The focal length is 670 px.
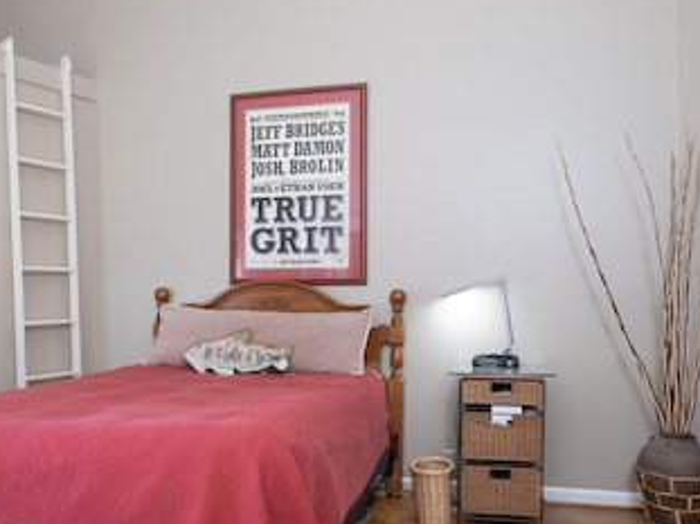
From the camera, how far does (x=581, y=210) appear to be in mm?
3554

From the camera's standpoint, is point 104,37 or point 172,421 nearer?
point 172,421

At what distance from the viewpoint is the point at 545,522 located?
3.18 m

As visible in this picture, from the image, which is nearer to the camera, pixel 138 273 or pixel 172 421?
pixel 172 421

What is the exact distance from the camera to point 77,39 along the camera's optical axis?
4.39 metres

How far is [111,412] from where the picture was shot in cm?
217

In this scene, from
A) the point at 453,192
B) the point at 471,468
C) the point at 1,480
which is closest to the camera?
the point at 1,480

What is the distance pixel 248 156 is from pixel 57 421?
2.33 meters

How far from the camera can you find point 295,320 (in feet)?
11.6

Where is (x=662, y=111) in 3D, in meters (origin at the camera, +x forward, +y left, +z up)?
(3.54, -1.60, 0.76)

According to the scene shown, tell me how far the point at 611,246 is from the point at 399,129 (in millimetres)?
1300

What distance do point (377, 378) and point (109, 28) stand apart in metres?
2.83

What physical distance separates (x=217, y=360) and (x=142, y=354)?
3.60 feet

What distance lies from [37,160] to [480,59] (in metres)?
2.62

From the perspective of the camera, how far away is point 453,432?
12.0 ft

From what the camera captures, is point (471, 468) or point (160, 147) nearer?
point (471, 468)

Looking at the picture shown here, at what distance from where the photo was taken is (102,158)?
171 inches

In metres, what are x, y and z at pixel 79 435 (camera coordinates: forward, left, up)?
(1.88, 0.78, -0.50)

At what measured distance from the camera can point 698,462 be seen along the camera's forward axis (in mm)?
3025

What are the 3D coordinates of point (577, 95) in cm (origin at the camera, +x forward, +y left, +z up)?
(361, -118, 86)

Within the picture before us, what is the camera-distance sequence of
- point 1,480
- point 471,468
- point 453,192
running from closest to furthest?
point 1,480 → point 471,468 → point 453,192

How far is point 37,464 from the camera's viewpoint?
6.05 ft

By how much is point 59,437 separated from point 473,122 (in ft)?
8.86
